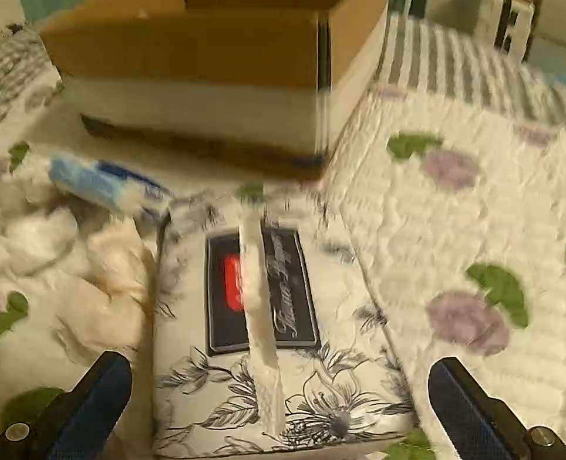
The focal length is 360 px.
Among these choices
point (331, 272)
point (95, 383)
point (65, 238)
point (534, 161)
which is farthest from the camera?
point (534, 161)

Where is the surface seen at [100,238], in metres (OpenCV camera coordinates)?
(-0.083, 0.003, 0.150)

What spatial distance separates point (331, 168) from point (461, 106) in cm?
14.8

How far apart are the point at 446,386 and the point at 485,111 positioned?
0.27m

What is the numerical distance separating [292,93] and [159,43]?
0.08 metres

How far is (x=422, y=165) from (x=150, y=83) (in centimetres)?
18.7

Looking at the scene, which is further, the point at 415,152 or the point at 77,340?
the point at 415,152

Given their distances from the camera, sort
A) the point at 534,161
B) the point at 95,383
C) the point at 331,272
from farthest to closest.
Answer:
1. the point at 534,161
2. the point at 331,272
3. the point at 95,383

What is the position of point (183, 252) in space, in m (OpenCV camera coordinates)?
(-0.038, 0.008, 0.135)

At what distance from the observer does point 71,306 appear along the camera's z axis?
0.461 ft

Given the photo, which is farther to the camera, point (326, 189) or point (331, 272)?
point (326, 189)

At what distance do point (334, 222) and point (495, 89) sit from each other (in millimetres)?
278

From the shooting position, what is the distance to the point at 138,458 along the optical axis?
0.12 meters

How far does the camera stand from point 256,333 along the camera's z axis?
0.350 feet

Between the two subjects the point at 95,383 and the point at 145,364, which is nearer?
the point at 95,383

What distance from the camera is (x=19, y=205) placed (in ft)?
0.68

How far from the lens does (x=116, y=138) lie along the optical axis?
10.39 inches

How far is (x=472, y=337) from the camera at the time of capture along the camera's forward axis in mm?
161

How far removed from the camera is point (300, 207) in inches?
5.98

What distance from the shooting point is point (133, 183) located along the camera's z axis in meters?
0.18

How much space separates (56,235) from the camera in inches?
7.80

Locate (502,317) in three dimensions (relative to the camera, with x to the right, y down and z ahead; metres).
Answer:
(0.119, 0.046, 0.166)

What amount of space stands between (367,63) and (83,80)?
204mm
